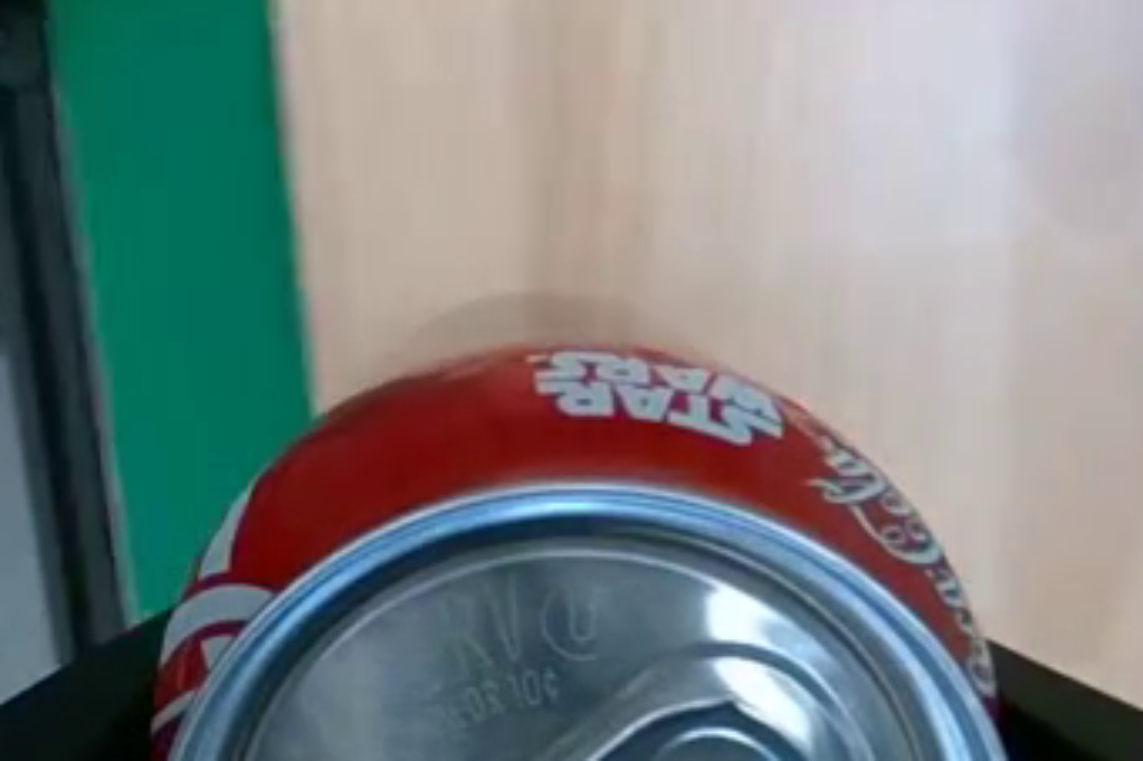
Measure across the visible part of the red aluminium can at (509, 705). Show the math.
Physical span: about 5.8 cm
Edge pixels: (155, 705), (993, 705)
Span in pixels = 993 - 155 = 838 px
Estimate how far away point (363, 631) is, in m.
0.070
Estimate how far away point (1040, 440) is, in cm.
19.0
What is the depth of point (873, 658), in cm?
7.1
